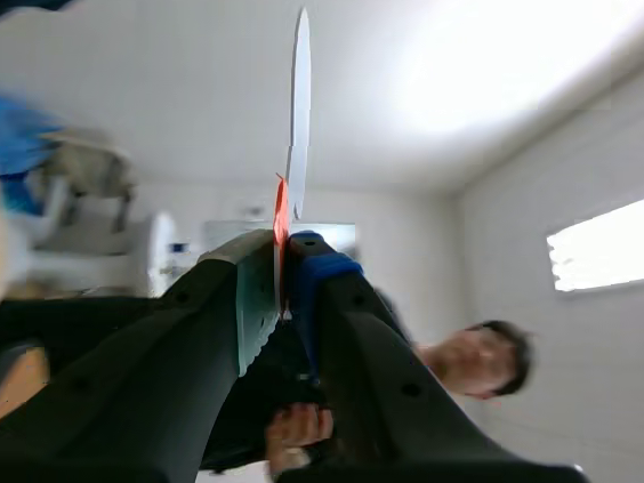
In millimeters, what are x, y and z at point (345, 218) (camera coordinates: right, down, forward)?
(149, -146, 2849)

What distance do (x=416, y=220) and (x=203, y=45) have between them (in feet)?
6.348

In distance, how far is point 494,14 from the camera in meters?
1.323

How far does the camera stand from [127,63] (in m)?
1.473

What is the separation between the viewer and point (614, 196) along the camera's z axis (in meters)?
1.808

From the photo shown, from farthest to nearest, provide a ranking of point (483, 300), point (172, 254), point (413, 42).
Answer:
point (483, 300) → point (172, 254) → point (413, 42)

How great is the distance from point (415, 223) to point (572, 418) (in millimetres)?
1428

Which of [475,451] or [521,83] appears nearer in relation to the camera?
[475,451]

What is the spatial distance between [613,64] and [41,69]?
200.1 cm

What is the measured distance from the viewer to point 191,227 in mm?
2439

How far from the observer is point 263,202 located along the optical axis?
258.2cm

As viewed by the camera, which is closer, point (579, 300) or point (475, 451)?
point (475, 451)

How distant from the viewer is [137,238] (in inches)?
88.42

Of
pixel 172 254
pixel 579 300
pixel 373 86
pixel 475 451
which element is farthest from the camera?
pixel 172 254

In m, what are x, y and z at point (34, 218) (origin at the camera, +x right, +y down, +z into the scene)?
(-1.352, -0.108, 2.089)

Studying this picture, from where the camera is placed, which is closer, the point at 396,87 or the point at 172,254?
the point at 396,87

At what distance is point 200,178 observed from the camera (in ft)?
7.711

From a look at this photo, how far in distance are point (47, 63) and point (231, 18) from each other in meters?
0.660

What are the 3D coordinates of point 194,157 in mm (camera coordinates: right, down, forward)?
(-605, -402, 2121)

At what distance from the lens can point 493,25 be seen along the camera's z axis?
1370 mm

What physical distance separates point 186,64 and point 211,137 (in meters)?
0.485

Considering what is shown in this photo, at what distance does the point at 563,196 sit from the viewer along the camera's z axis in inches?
82.26

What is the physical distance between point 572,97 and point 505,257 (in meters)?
1.037
